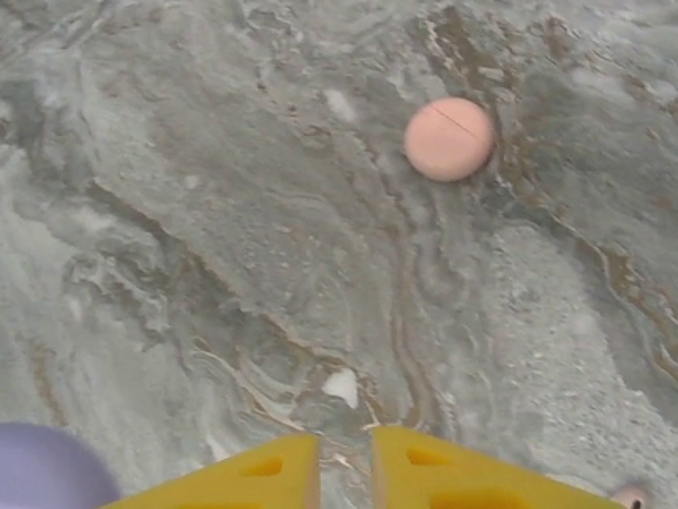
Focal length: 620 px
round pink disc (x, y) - (449, 139)
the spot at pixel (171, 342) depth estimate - 38.3 cm.
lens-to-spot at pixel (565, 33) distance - 36.0 cm.
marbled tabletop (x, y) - (651, 241)
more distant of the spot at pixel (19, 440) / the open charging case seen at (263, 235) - Open charging case not found.
